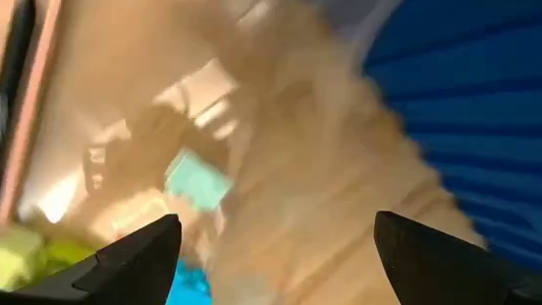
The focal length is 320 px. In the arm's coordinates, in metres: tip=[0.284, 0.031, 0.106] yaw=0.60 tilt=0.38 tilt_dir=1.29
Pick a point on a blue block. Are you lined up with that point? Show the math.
Blue block: pixel (189, 292)
Spot straight below the gripper: (217, 182)
Gap right in the image ≈ -0.023 m
Gap up in the image ≈ -0.069 m
Image right, in the arm's axes = (cos(yaw), sin(yaw)) = (cos(0.60), sin(0.60)) = (0.825, 0.565)
Image up, in the arm's axes = (-sin(yaw), cos(yaw)) = (-0.565, 0.825)
Move = gap right * image right + gap up * image up = -0.023 * (0.825, 0.565) + (-0.069) * (-0.565, 0.825) = (0.020, -0.070) m
Target = tip + move = (0.284, 0.031) + (0.020, -0.070) = (0.304, -0.039) m
Length of the move = sqrt(0.020^2 + (-0.070)^2) = 0.073 m
Lined up (within 0.02 m)? 0.073 >= 0.02, so no
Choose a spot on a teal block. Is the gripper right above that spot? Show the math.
Teal block: pixel (198, 179)
Spot straight below the gripper: (217, 182)
Gap right in the image ≈ -0.013 m
Gap up in the image ≈ 0.002 m
Image right, in the arm's axes = (cos(yaw), sin(yaw)) = (cos(0.60), sin(0.60)) = (0.825, 0.565)
Image up, in the arm's axes = (-sin(yaw), cos(yaw)) = (-0.565, 0.825)
Move = gap right * image right + gap up * image up = -0.013 * (0.825, 0.565) + 0.002 * (-0.565, 0.825) = (-0.012, -0.006) m
Target = tip + move = (0.284, 0.031) + (-0.012, -0.006) = (0.272, 0.025) m
Length of the move = sqrt((-0.012)^2 + (-0.006)^2) = 0.013 m
Lined up (within 0.02 m)? 0.013 < 0.02, so yes
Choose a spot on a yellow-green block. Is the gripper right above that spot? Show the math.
Yellow-green block: pixel (19, 258)
Spot straight below the gripper: (217, 182)
Gap right in the image ≈ -0.119 m
Gap up in the image ≈ -0.038 m
Image right, in the arm's axes = (cos(yaw), sin(yaw)) = (cos(0.60), sin(0.60)) = (0.825, 0.565)
Image up, in the arm's axes = (-sin(yaw), cos(yaw)) = (-0.565, 0.825)
Move = gap right * image right + gap up * image up = -0.119 * (0.825, 0.565) + (-0.038) * (-0.565, 0.825) = (-0.077, -0.099) m
Target = tip + move = (0.284, 0.031) + (-0.077, -0.099) = (0.207, -0.068) m
Length of the move = sqrt((-0.077)^2 + (-0.099)^2) = 0.125 m
Lined up (within 0.02 m)? 0.125 >= 0.02, so no
